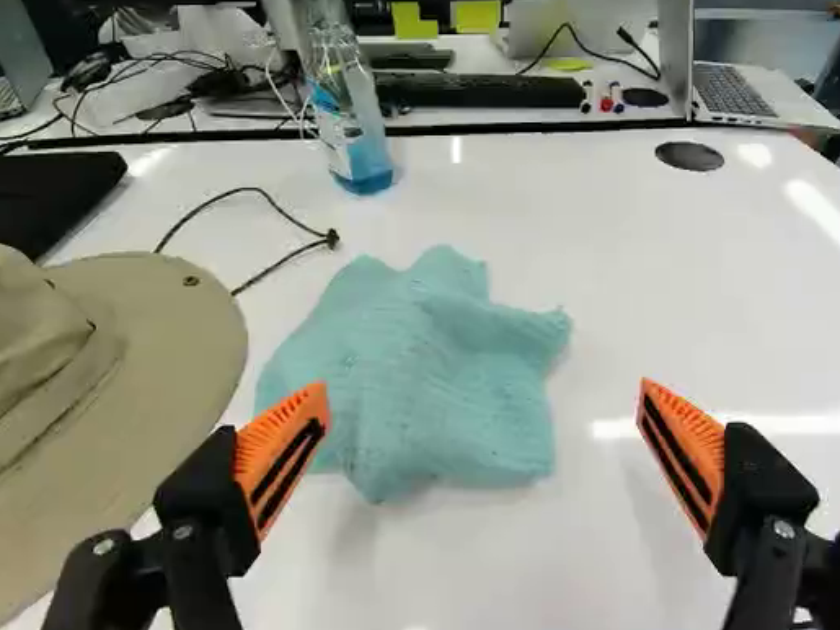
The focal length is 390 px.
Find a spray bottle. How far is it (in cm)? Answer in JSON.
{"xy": [344, 105], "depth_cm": 38.8}
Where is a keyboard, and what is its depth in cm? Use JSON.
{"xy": [480, 92], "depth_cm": 65.3}
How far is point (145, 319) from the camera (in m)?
0.30
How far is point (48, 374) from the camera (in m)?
0.23
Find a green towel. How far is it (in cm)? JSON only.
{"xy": [423, 374], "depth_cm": 22.3}
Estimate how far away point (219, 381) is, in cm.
26.6
